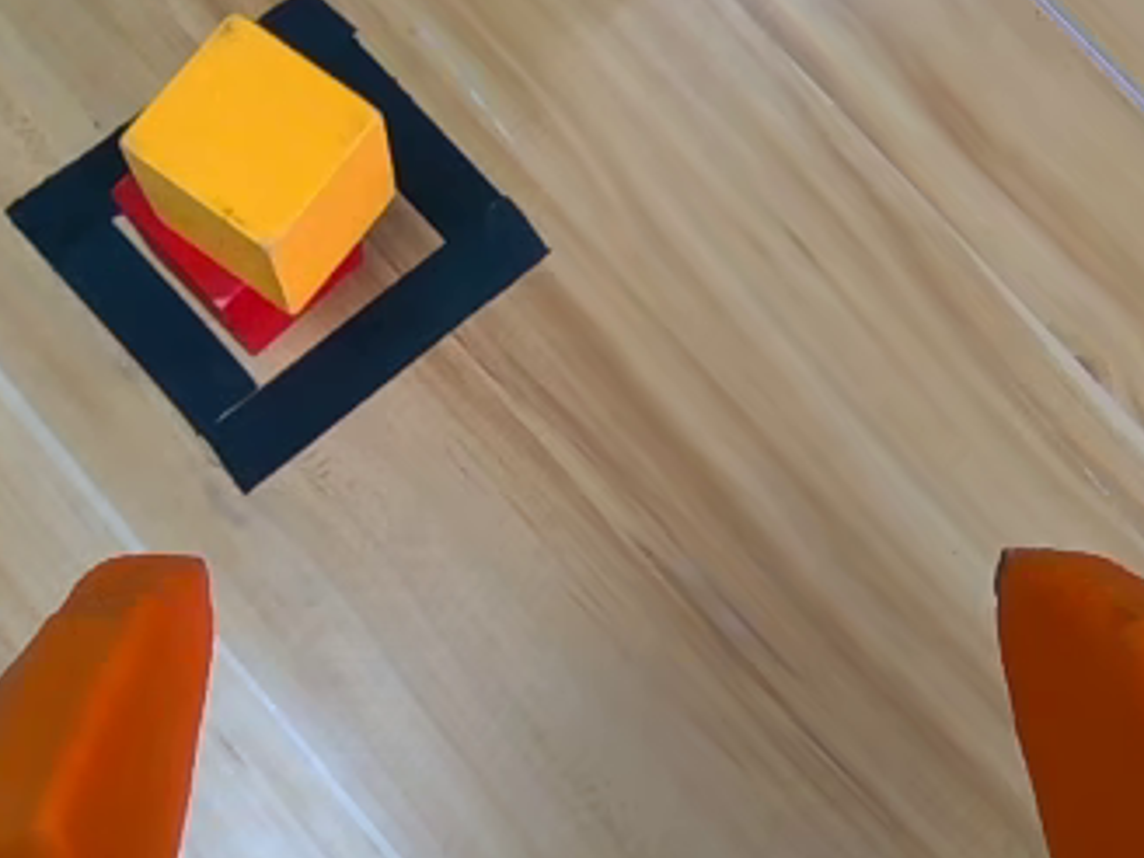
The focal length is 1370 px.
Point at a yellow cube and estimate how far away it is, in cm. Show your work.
Position in the image: (256, 155)
Endpoints: (173, 85), (361, 240)
Apparent size = √((361 − 173)² + (240 − 85)²) = 244 px
True size ≈ 5.3 cm
Distance from the camera = focal length × true size / apparent size = 1370 × 5.3 / 244 = 29.8 cm
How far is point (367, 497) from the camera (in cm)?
35.0
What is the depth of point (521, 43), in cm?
37.5
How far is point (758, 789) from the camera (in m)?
0.34
